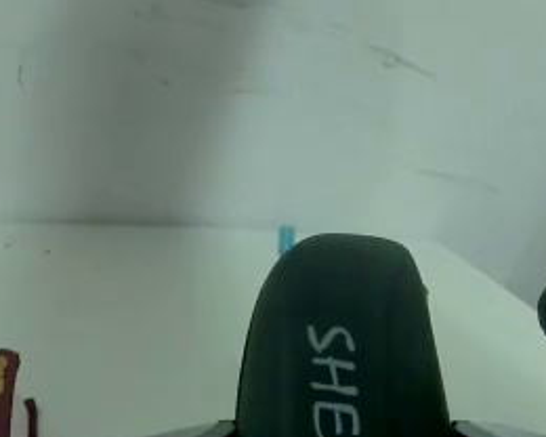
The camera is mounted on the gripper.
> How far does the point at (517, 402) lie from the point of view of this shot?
201 mm
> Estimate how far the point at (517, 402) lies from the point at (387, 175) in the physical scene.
371 mm
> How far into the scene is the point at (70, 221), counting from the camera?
361 mm
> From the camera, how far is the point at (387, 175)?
486 mm
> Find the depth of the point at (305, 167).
438 mm
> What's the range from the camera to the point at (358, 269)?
109 mm
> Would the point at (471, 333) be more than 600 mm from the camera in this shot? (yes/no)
no
